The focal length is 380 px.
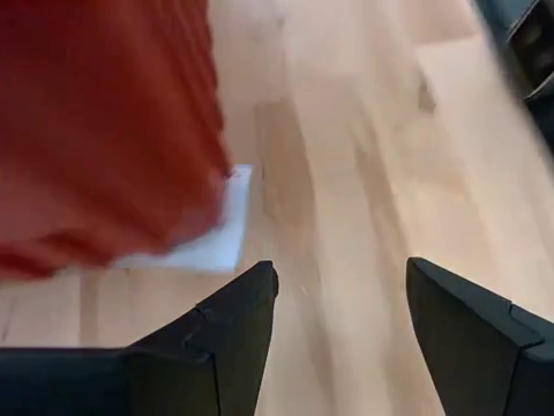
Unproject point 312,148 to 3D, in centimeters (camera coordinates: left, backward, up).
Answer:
(-2.2, -22.5, 3.6)

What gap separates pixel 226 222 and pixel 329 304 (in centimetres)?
7.2

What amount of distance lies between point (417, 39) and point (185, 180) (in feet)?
0.620

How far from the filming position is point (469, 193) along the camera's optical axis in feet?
0.673

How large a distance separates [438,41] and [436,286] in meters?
0.226

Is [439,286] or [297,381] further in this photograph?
[297,381]

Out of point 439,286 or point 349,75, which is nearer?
point 439,286

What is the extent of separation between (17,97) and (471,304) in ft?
0.390

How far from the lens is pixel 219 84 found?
248 mm

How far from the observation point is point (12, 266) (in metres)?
0.192

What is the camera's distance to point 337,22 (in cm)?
26.1

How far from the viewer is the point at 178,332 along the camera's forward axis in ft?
0.212

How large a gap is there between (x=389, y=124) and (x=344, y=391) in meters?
0.153

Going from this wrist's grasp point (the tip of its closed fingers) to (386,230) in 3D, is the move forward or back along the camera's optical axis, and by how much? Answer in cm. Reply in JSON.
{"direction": "forward", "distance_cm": 9.4}

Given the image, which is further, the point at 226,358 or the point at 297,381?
the point at 297,381

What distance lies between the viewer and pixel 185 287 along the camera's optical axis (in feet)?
0.657

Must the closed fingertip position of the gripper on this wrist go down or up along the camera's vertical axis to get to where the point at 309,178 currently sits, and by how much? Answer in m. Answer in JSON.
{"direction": "up", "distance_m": 0.037}

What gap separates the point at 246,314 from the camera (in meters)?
0.072

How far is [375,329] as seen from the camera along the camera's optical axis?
7.21 inches

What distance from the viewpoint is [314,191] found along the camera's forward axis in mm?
215

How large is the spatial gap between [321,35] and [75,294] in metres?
0.220

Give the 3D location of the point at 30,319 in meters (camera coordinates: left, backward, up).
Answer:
(0.126, -0.201, -0.057)

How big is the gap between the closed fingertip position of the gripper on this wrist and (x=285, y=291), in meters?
0.091

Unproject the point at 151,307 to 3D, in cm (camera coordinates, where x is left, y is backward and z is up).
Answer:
(6.4, -19.8, -5.1)

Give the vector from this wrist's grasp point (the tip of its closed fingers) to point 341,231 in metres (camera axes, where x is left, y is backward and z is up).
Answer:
(-0.016, -0.096, 0.007)
